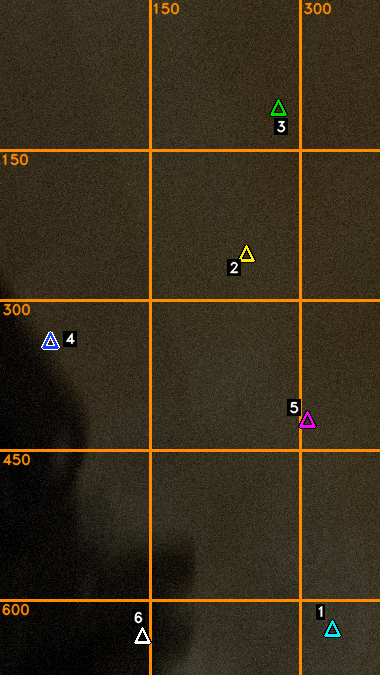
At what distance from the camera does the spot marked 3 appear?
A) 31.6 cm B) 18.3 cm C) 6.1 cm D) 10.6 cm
A) 31.6 cm

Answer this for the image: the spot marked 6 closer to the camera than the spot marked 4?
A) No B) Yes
B) Yes

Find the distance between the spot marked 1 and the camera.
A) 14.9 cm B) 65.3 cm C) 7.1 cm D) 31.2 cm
D) 31.2 cm

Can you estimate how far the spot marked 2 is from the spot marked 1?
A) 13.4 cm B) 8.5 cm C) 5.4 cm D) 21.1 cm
A) 13.4 cm

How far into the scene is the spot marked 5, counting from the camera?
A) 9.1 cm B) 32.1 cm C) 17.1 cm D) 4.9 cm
B) 32.1 cm

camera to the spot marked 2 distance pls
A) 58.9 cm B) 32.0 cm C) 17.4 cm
B) 32.0 cm

